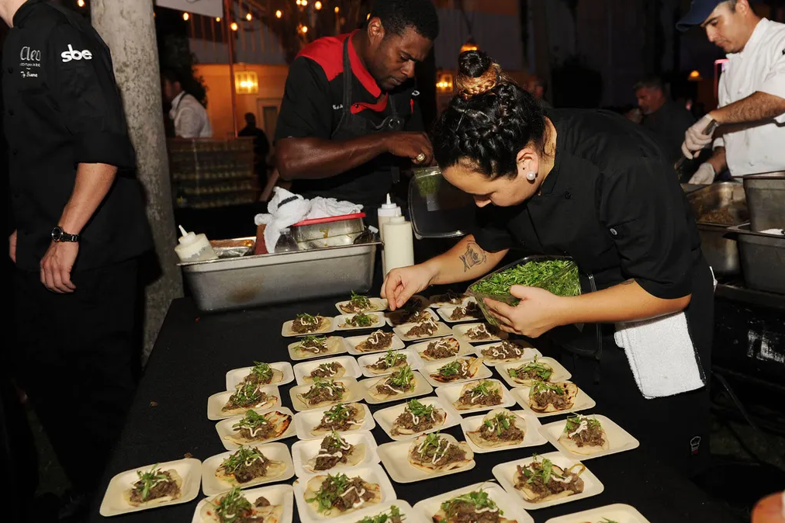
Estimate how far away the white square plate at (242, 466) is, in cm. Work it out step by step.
Edge pixels: (201, 476), (291, 459)
Physical size ≈ 20.8 cm
Apparent size = sqrt((291 - 201)^2 + (476 - 459)^2) = 92 px
Focal length ≈ 620 px
Distance from the camera = focal length * physical size / apparent size = 620 * 20.8 / 92 = 140.2 cm
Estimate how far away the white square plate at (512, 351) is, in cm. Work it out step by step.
Edge pixels: (475, 346), (541, 355)
Physical size ≈ 22.3 cm
Apparent size = sqrt((541 - 475)^2 + (355 - 346)^2) = 67 px
Distance from the camera = focal length * physical size / apparent size = 620 * 22.3 / 67 = 206.4 cm
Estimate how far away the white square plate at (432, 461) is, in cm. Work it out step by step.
Edge pixels: (384, 466), (470, 447)
Physical size ≈ 19.9 cm
Apparent size = sqrt((470 - 384)^2 + (466 - 447)^2) = 88 px
Distance from the camera = focal length * physical size / apparent size = 620 * 19.9 / 88 = 140.2 cm
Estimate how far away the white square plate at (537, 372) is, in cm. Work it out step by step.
Edge pixels: (500, 374), (564, 367)
Physical size ≈ 19.9 cm
Apparent size = sqrt((564 - 500)^2 + (374 - 367)^2) = 64 px
Distance from the camera = focal length * physical size / apparent size = 620 * 19.9 / 64 = 192.8 cm
